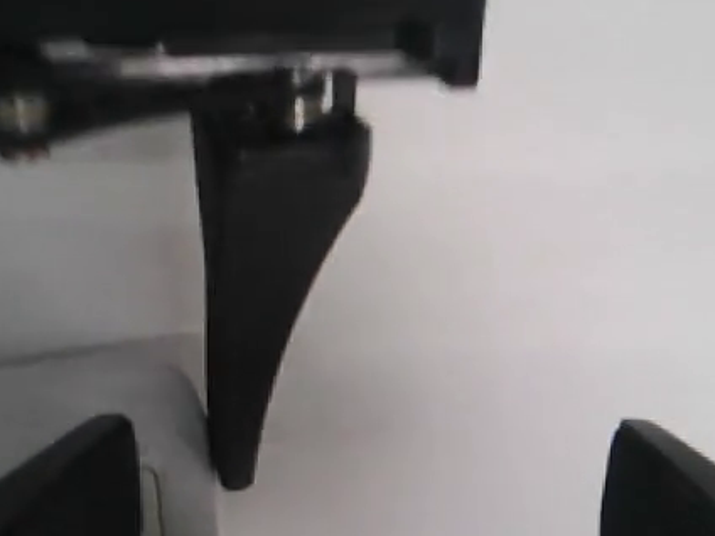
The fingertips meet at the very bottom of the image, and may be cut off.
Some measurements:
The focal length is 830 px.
**Question:** How far must the arm move sideways so the gripper is aligned with the power strip seen at (12, 407)?
Options: right 2.8 inches | left 2.8 inches
**Answer:** left 2.8 inches

**Question:** What advance is still needed to bring the fingertips level with the power strip seen at (12, 407)?
Options: 1.1 inches | 1.8 inches
**Answer:** 1.8 inches

